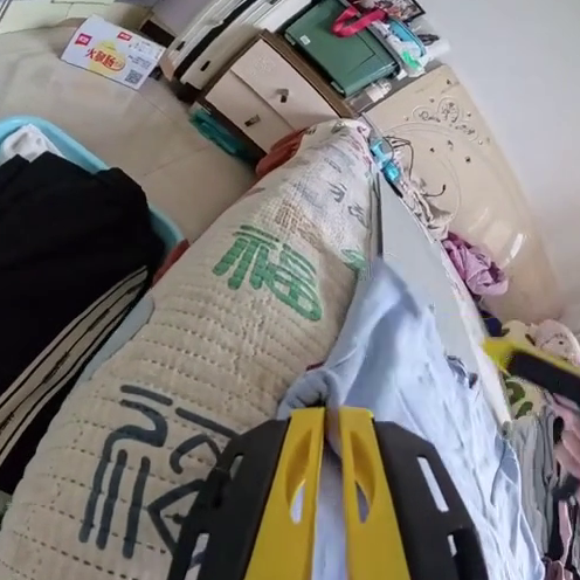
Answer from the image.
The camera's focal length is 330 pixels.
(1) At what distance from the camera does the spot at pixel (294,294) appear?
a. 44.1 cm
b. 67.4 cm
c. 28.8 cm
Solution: c. 28.8 cm
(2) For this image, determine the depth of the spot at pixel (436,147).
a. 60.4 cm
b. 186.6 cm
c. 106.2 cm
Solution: b. 186.6 cm
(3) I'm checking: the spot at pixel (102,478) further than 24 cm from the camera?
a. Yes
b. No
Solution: b. No
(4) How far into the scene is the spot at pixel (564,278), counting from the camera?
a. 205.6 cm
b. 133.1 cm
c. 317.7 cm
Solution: a. 205.6 cm
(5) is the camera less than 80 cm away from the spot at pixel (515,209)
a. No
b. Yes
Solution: a. No
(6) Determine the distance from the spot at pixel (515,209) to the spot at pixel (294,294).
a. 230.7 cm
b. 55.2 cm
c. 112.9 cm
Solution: a. 230.7 cm
